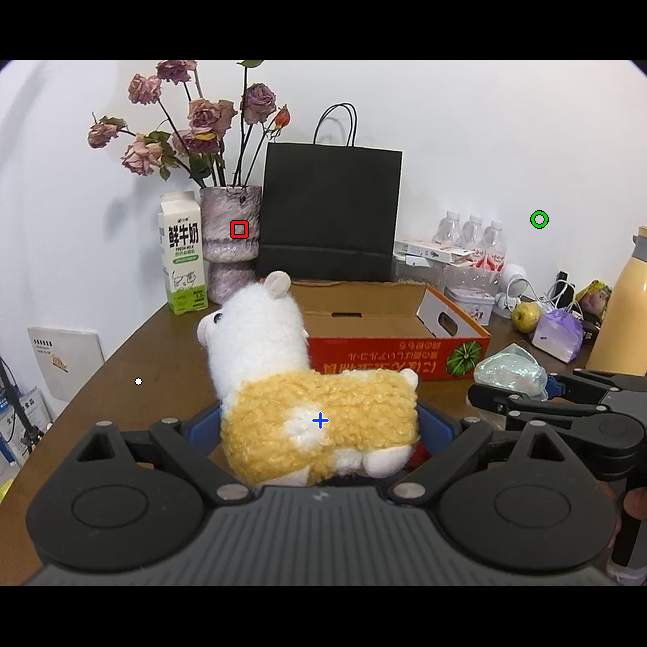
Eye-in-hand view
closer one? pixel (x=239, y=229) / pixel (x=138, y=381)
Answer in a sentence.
Pixel (x=138, y=381) sits closer.
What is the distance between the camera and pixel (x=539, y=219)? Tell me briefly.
Around 23.7 in.
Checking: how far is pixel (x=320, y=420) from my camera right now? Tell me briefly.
Approximately 4.5 in.
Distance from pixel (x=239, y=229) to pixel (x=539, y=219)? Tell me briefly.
Approximately 28.9 in.
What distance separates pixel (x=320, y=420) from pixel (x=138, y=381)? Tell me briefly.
13.3 in or so.
